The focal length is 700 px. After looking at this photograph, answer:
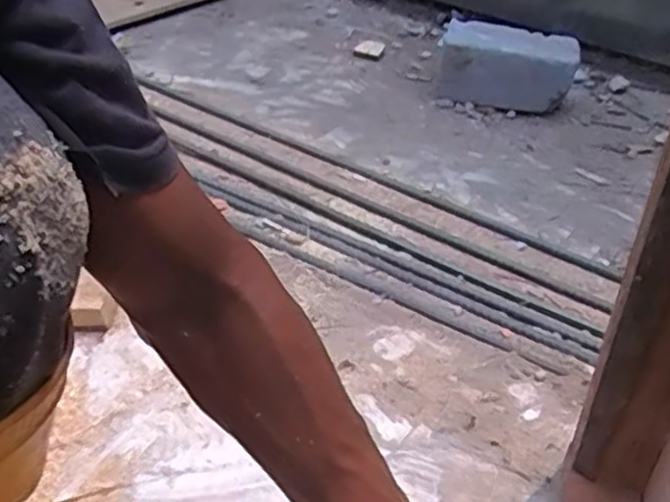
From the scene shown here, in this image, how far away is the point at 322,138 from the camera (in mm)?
1063

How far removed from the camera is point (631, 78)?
1.279 meters

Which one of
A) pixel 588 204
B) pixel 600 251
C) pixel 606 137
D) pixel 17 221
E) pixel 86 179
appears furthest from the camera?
pixel 606 137

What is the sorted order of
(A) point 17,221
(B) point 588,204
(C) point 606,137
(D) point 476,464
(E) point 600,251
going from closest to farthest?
(A) point 17,221, (D) point 476,464, (E) point 600,251, (B) point 588,204, (C) point 606,137

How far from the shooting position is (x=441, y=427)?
2.100 ft

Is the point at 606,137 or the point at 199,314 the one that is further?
the point at 606,137

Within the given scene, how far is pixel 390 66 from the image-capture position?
51.51 inches

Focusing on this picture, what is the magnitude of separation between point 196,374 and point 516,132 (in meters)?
0.854

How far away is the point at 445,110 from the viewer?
1162 mm

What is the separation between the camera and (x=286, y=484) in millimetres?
400

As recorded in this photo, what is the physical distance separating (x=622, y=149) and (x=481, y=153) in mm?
233

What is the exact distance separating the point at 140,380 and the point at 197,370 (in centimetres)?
33.1

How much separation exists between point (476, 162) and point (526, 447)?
0.513 m

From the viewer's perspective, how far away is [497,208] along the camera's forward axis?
92.6cm

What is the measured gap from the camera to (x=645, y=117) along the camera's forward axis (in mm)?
1149

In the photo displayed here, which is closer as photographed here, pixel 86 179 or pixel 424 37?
pixel 86 179

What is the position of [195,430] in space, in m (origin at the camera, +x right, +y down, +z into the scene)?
(-0.125, 0.162, 0.646)

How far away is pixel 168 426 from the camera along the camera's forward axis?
0.653 metres

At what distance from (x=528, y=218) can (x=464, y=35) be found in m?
0.422

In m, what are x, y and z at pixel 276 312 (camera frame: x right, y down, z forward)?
(-0.030, 0.032, 0.371)

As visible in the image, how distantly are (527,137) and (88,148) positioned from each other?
92.8 cm

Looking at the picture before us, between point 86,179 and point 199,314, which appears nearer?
point 86,179

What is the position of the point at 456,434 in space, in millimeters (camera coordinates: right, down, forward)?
(112, 169, 633)
